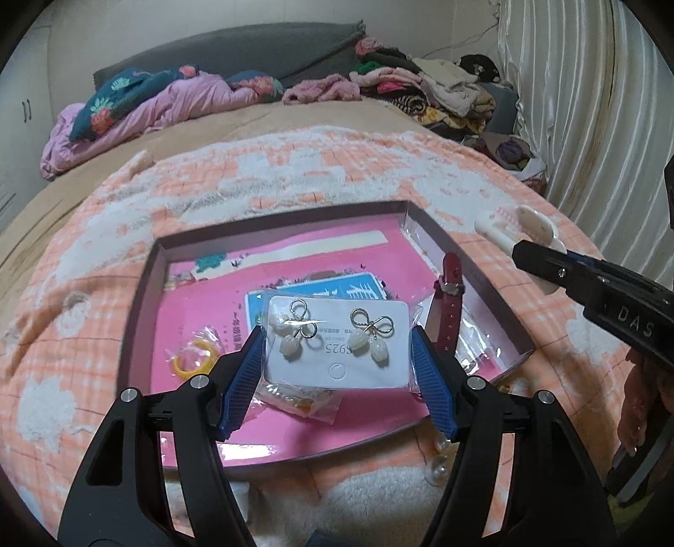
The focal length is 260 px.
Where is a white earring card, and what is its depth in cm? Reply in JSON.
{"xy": [324, 359], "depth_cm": 10.4}
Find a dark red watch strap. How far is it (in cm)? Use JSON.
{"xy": [450, 287], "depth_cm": 15.6}
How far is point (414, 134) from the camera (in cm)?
65.3
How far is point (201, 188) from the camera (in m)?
0.39
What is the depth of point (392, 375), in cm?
10.4
